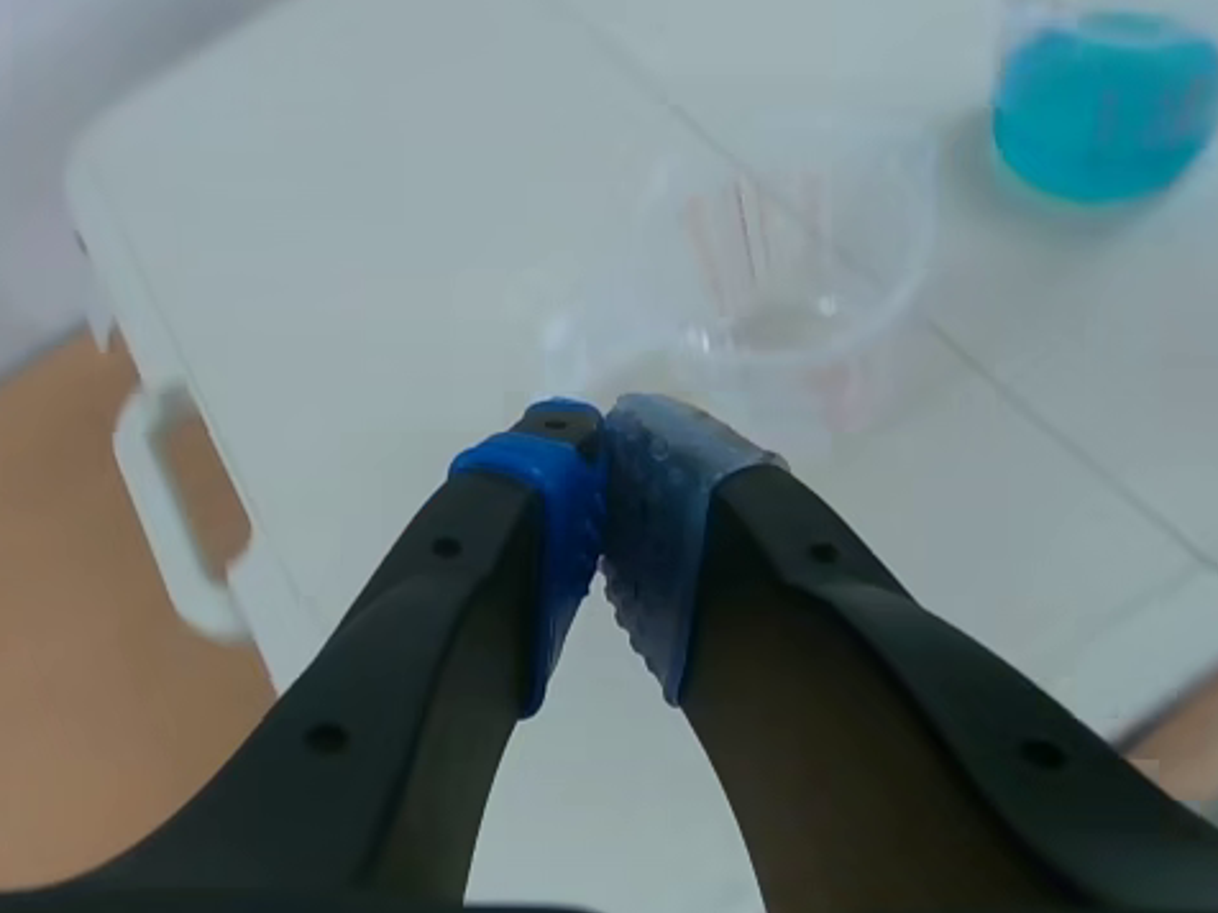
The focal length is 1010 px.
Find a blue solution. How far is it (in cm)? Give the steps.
Position in the image: (1109, 101)
Edges: (999, 87), (1215, 130)
Apparent span = √((1215 − 999)² + (130 − 87)²) = 220 px
Physical span ≈ 7.4 cm
Distance from the camera = focal length × physical span ÷ apparent span = 1010 × 7.4 ÷ 220 = 34.0 cm
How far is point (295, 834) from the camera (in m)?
0.061
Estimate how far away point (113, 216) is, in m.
0.527
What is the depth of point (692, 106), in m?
0.460
